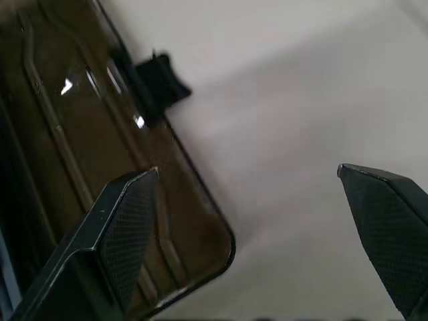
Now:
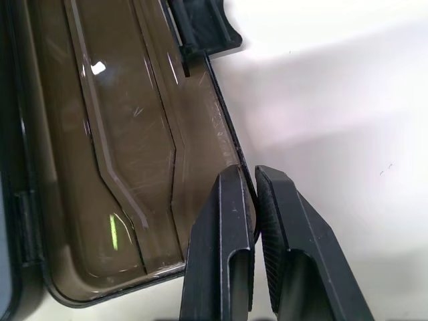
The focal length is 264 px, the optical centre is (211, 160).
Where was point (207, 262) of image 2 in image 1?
on the gripper
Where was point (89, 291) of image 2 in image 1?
out of view
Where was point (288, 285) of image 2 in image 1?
on the gripper
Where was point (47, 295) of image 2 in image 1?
out of view
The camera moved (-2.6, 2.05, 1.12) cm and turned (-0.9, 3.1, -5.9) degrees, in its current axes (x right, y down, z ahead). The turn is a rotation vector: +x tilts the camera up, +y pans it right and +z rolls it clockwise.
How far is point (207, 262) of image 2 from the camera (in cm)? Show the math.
In image 1: it moves with the camera, so can't triangulate
Estimated depth ≈ 5.9 cm
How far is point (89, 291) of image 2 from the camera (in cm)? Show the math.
In image 1: out of view, so can't triangulate
Estimated depth ≈ 9.6 cm
